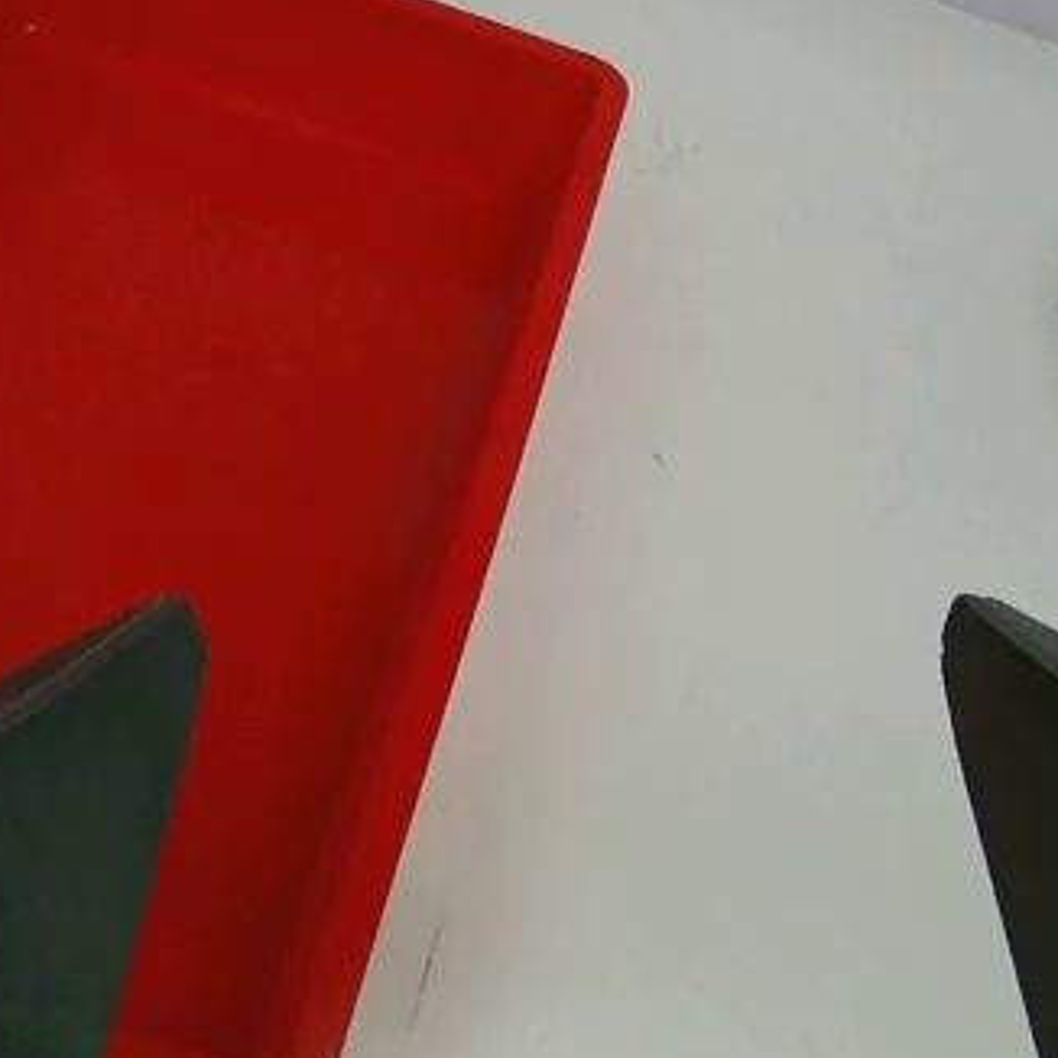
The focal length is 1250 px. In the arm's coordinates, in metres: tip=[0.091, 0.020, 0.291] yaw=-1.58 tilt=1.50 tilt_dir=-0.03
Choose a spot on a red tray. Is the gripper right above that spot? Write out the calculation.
Red tray: pixel (115, 267)
Where the gripper would land: (341, 1032)
Offset right in the image: about -0.121 m
Offset up in the image: about 0.317 m
Image right, in the arm's axes = (cos(yaw), sin(yaw)) = (cos(-1.58), sin(-1.58)) = (-0.009, -1.000)
Image up, in the arm's axes = (-sin(yaw), cos(yaw)) = (1.000, -0.009)
Move = offset right * image right + offset up * image up = -0.121 * (-0.009, -1.000) + 0.317 * (1.000, -0.009) = (0.318, 0.118) m
Goal = tip + move = (0.091, 0.020) + (0.318, 0.118) = (0.409, 0.138) m
Length of the move = sqrt(0.318^2 + 0.118^2) = 0.339 m
Lined up (within 0.02 m)? 0.339 >= 0.02, so no
